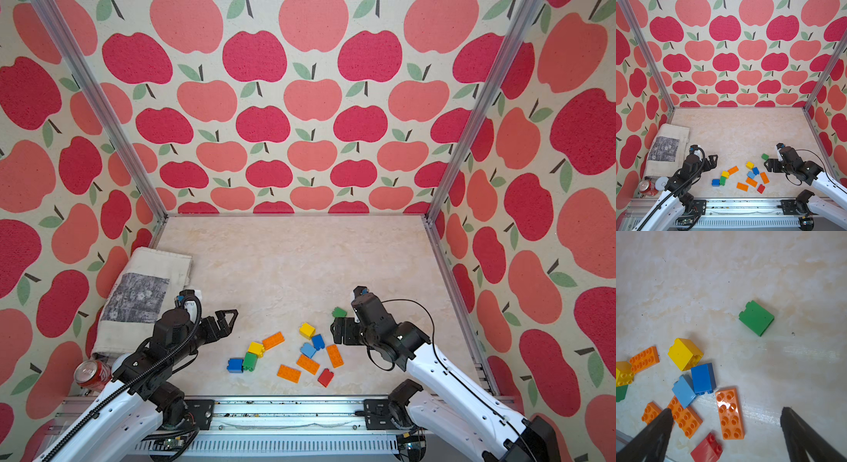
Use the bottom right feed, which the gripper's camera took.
Prompt: In the image from the wrist camera, what shift lines the gripper up on the flat orange brick at (686,418)?
[A] right by 6.5 cm / up by 11.2 cm [B] left by 6.5 cm / up by 11.2 cm [C] right by 6.5 cm / down by 11.2 cm [D] left by 6.5 cm / down by 11.2 cm
Response: D

Prompt: What forward advance puts the fingertips level with the yellow brick at (684,353)?
[A] 7.0 cm [B] 10.6 cm
Response: B

Prompt: is the red brick at (707,449) on the gripper's right side
[A] No [B] Yes
Response: A

Prompt: I need to line up with the yellow brick at (684,353). How far sideways?
[A] left by 6.3 cm [B] right by 6.3 cm
Response: A

Prompt: i need the depth for the flat orange brick at (686,418)
[A] 11.6 cm [B] 39.0 cm [C] 21.2 cm [D] 6.3 cm
Response: C

Prompt: Distance of the light blue brick at (684,391) from the gripper fingertips?
[A] 13.8 cm [B] 9.6 cm
Response: A

Prompt: Quick check: fingertips to the red brick at (707,449), along the approach axis, how far?
[A] 13.9 cm [B] 4.3 cm [C] 6.4 cm [D] 9.4 cm
Response: B

Prompt: Looking at the wrist camera feed, what's the up/down separation between the red brick at (707,449) and the gripper's pointing line?
[A] up by 13.1 cm [B] down by 13.1 cm
Response: B

